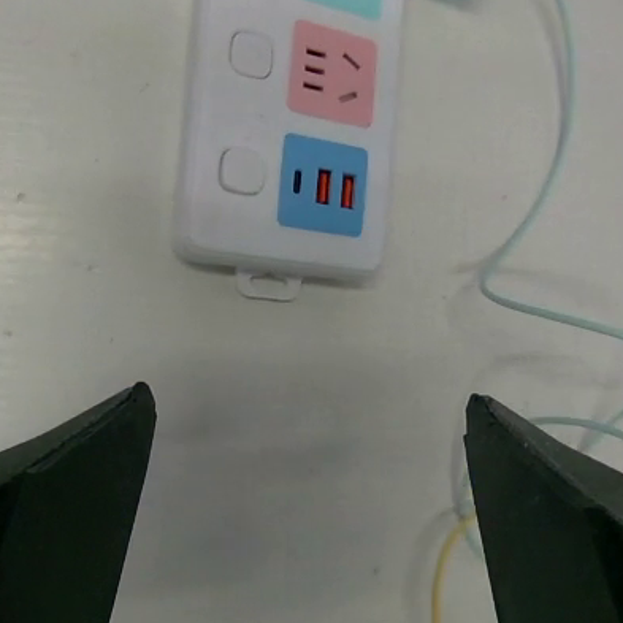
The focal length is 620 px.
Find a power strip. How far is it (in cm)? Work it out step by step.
Location: (284, 181)
Edges: (187, 112), (393, 127)
Apparent size = sqrt((393 - 187)**2 + (127 - 112)**2) = 207 px
Actual size ~ 7.8 cm
Depth = focal length * actual size / apparent size = 620 * 7.8 / 207 = 23.4 cm
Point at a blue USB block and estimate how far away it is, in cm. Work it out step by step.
Location: (324, 173)
Edges: (318, 231), (328, 141)
Apparent size = sqrt((328 - 318)**2 + (231 - 141)**2) = 91 px
Actual size ~ 3.3 cm
Depth = focal length * actual size / apparent size = 620 * 3.3 / 91 = 22.5 cm
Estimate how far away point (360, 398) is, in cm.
27.1
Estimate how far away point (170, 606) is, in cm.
24.0
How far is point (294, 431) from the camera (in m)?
0.259
